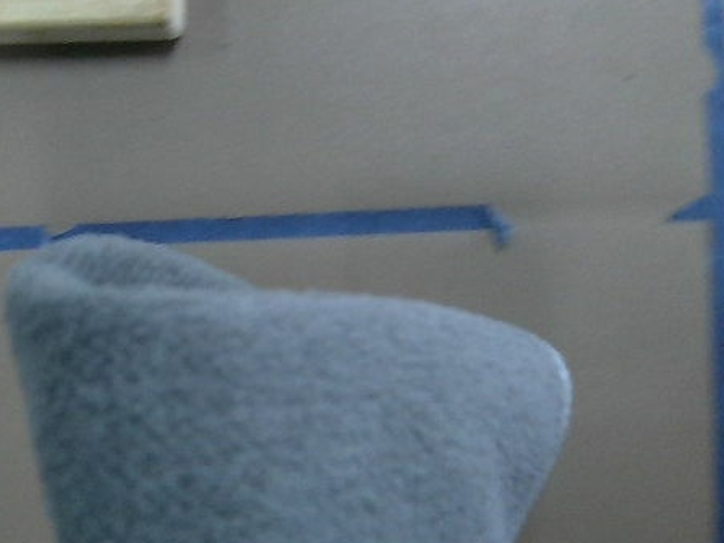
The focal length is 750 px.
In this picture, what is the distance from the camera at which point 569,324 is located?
0.298 meters

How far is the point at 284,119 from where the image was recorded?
1.006ft

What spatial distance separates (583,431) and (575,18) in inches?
6.44

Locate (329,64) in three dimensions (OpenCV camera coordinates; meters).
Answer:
(-0.013, -0.085, 0.308)

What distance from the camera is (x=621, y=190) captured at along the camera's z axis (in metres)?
0.301

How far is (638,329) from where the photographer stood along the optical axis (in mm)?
297

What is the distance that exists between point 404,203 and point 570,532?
0.473 ft

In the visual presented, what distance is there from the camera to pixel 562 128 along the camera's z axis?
0.996 feet

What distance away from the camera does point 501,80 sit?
306 mm

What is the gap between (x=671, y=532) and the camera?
292 millimetres

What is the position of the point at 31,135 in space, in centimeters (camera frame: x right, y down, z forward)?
(-13.8, -5.7, 30.9)

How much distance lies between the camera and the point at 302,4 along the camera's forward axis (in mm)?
310

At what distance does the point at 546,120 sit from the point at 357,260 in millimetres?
93

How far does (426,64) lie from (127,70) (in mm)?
124

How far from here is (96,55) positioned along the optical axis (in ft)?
1.018

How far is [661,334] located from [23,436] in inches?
10.21

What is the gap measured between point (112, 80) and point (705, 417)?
10.75 inches

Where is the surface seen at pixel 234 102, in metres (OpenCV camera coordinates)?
(-0.053, -0.069, 0.308)
